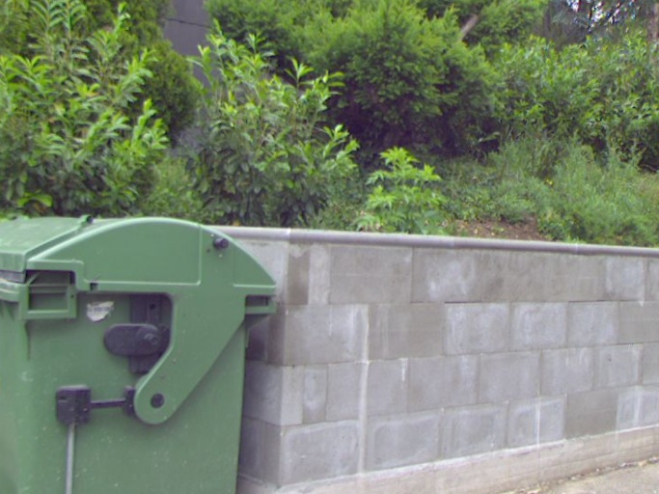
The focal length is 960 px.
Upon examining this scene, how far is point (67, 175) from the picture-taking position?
16.3 ft

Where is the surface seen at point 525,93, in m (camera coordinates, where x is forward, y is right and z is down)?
(10.80, 2.23, -1.67)

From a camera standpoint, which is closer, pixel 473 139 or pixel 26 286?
pixel 26 286

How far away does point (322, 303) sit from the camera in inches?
164

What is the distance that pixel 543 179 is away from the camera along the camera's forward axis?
27.1 feet

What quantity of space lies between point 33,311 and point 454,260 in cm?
212

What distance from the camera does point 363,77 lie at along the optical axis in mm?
7144

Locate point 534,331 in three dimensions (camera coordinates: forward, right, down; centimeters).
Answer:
(506, 110, 44)

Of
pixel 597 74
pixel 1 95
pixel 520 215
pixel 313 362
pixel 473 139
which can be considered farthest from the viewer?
pixel 597 74

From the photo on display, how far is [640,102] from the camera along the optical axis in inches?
489

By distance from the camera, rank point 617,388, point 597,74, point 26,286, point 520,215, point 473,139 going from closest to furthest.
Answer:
1. point 26,286
2. point 617,388
3. point 520,215
4. point 473,139
5. point 597,74

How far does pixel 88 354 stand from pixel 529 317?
2.48 m

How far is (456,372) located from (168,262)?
1768 millimetres

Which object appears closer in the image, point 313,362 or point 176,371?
point 176,371

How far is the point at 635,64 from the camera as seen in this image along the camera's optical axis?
485 inches

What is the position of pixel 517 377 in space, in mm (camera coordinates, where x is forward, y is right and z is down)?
(5014, 1000, 667)

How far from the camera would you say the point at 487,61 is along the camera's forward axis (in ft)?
27.6

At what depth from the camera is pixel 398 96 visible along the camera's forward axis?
7.02 meters

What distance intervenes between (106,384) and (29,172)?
1721mm

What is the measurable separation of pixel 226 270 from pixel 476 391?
5.55 ft

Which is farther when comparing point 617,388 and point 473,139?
point 473,139

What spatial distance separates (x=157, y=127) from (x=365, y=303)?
68.0 inches

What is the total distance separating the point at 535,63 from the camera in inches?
402
